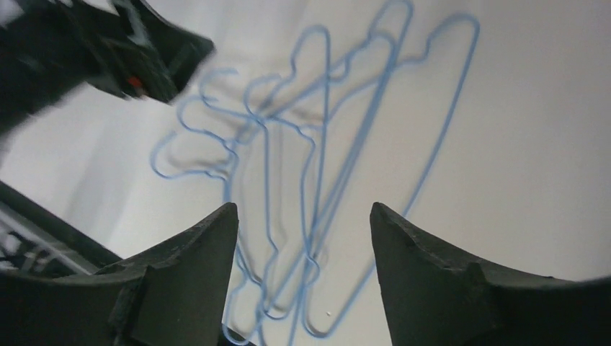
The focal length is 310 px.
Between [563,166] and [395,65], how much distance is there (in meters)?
0.199

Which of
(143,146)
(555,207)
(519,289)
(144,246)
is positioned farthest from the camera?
(143,146)

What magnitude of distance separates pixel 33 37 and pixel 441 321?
28.6 cm

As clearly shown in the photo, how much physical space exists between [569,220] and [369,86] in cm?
24.1

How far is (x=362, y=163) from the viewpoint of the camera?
35.2 centimetres

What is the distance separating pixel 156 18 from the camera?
9.43 inches

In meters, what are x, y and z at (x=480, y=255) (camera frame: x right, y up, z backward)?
(0.170, -0.082, -0.306)

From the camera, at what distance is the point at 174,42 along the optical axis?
0.261 metres

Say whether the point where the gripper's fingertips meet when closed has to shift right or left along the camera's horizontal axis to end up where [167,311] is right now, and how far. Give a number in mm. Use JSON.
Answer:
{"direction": "left", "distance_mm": 31}

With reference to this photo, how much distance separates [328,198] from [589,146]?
26.1 centimetres

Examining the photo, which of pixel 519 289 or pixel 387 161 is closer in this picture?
pixel 519 289

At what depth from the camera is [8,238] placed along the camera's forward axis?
46.2 centimetres

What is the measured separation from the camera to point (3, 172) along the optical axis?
1.654ft

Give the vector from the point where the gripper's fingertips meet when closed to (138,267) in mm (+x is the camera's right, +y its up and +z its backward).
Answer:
(-39, -6, 76)

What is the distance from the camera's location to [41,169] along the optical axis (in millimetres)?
483

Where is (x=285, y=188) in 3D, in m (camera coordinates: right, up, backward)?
(-0.027, -0.018, -0.371)

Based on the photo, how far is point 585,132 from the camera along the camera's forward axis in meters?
0.300

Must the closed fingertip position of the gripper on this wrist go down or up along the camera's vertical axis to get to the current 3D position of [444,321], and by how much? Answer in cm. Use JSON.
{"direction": "down", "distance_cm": 1.7}

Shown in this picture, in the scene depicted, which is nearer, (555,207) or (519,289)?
(519,289)

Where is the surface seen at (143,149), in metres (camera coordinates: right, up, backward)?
(-0.233, 0.033, -0.436)

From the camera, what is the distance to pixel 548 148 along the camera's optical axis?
0.306 meters

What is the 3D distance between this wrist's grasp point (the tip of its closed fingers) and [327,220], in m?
0.206

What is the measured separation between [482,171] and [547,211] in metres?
0.069

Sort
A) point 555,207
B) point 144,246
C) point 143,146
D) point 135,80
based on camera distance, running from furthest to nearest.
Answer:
point 143,146 → point 144,246 → point 555,207 → point 135,80

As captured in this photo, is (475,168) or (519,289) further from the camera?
(475,168)

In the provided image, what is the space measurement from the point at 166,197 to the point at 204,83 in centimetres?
16.4

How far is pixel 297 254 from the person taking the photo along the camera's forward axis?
353 mm
